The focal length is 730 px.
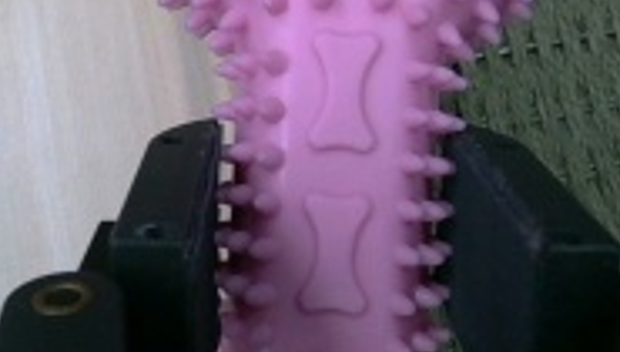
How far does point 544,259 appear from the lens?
69 mm

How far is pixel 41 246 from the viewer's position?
27.5cm

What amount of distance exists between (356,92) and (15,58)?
24.3 cm

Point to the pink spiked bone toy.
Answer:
(336, 176)

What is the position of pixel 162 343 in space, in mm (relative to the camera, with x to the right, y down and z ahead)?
(-14, 16, 70)

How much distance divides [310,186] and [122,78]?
0.221 metres

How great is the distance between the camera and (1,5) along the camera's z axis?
0.934 feet

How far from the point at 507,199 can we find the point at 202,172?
0.032 meters

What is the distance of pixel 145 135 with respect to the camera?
11.00 inches

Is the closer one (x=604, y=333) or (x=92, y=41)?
(x=604, y=333)

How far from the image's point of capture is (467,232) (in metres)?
0.084

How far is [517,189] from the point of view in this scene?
3.04 inches

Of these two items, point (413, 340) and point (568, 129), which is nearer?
point (413, 340)

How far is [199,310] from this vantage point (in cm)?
7.2

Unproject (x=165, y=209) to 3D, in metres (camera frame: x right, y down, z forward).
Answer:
(-0.015, 0.003, 0.073)

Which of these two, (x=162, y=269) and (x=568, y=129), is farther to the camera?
(x=568, y=129)

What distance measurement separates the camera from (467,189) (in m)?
0.084

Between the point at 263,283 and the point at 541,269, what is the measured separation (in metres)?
0.028
